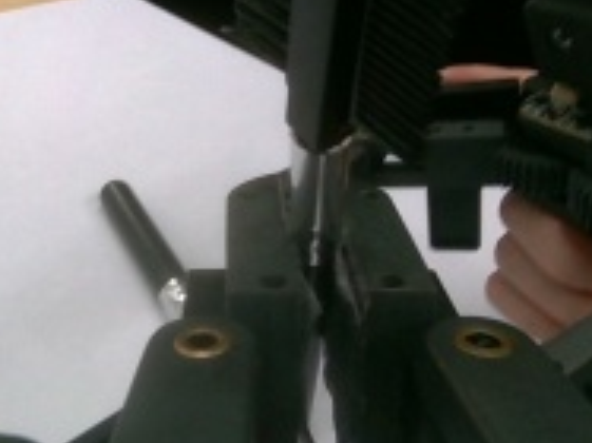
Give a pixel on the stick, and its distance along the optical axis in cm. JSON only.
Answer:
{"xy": [140, 242], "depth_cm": 31.2}

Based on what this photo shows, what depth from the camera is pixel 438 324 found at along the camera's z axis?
0.077 metres

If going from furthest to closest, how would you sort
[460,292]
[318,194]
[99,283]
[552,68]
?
[460,292], [99,283], [552,68], [318,194]

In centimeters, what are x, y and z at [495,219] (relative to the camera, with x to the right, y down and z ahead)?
(12.6, -0.1, 45.0)

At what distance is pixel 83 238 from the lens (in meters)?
0.319

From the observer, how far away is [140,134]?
0.409m

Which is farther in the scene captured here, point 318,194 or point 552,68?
point 552,68

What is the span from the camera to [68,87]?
0.425m

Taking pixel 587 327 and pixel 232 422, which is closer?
pixel 232 422

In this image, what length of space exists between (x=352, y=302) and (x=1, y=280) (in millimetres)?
240

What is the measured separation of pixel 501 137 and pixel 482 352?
158 mm

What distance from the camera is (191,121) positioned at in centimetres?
44.0

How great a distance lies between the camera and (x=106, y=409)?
0.251 m

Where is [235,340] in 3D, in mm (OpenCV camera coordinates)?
(-6, 12, 72)

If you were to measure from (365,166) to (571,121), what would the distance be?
0.204 ft

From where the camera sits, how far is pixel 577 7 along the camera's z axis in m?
0.188

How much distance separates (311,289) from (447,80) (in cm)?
16.3

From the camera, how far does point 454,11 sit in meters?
0.072
